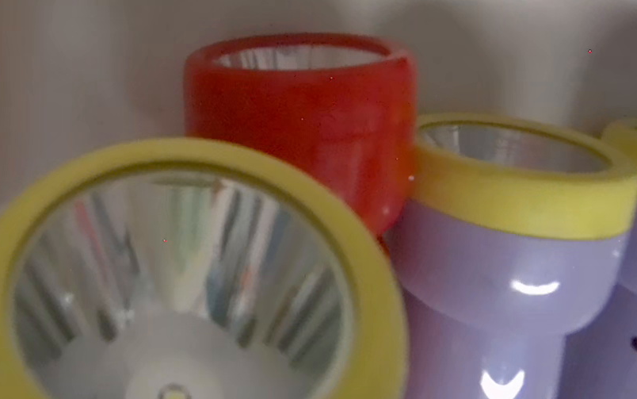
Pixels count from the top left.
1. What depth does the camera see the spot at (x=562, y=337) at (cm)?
14.2
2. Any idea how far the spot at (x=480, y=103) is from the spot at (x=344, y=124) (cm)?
6.7
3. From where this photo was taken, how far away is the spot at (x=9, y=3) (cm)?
10.6
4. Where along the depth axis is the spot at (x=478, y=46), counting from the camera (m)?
0.148
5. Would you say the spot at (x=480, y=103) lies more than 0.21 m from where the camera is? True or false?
False
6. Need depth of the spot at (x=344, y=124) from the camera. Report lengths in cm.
9.9
